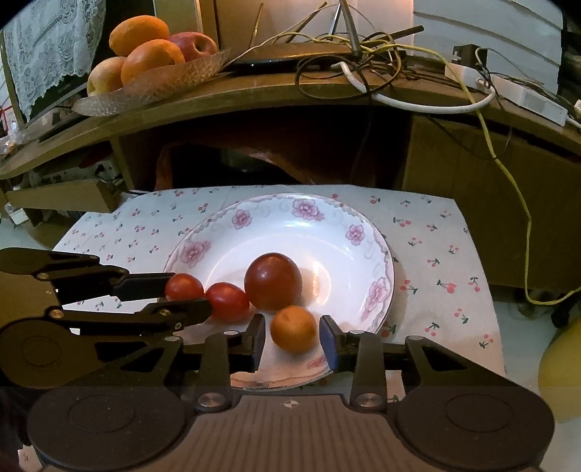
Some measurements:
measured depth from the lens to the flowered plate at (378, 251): 7.9 in
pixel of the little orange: (293, 329)
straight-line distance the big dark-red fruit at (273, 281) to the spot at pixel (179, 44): 13.0 in
